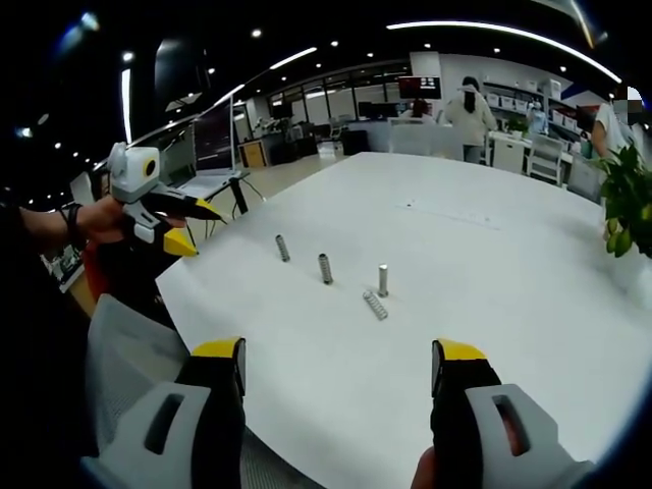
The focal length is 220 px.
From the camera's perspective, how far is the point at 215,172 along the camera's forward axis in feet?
1.994

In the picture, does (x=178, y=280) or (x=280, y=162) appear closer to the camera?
(x=178, y=280)

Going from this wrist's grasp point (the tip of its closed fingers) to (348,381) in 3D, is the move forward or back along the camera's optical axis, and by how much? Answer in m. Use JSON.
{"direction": "forward", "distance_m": 0.097}

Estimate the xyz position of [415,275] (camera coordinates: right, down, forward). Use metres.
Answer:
(0.137, 0.045, 0.345)

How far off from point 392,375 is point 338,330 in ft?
0.325

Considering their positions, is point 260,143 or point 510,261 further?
point 260,143

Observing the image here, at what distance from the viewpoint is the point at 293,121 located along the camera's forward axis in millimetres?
5184

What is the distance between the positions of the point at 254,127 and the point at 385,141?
11.567 feet

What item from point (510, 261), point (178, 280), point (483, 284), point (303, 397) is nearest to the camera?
point (303, 397)

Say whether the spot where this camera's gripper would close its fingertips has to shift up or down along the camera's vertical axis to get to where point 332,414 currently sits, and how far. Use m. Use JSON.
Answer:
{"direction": "down", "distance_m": 0.123}

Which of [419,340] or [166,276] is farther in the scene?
[166,276]

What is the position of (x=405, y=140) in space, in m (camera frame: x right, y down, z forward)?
(0.436, -0.662, 1.143)

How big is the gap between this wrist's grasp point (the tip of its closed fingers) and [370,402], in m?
0.136

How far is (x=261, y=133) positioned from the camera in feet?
15.623

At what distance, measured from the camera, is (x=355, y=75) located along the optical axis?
4364 millimetres

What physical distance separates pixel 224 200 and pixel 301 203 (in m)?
3.243

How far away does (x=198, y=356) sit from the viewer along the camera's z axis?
0.066 metres

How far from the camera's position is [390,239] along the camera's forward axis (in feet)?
1.441

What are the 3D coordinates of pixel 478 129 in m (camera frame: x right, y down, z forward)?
(1.593, -1.317, 1.721)

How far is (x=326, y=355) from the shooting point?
0.842 ft

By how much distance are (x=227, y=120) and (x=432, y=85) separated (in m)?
3.189

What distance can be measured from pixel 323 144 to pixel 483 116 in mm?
4035

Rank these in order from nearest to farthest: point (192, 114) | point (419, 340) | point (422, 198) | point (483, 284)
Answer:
1. point (419, 340)
2. point (483, 284)
3. point (422, 198)
4. point (192, 114)

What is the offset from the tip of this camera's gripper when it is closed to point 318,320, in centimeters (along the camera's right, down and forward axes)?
(-2.7, 4.3, 18.0)

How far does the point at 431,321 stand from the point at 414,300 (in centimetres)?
4.6

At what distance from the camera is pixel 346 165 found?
3.162 ft

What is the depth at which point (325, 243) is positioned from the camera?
0.463 m
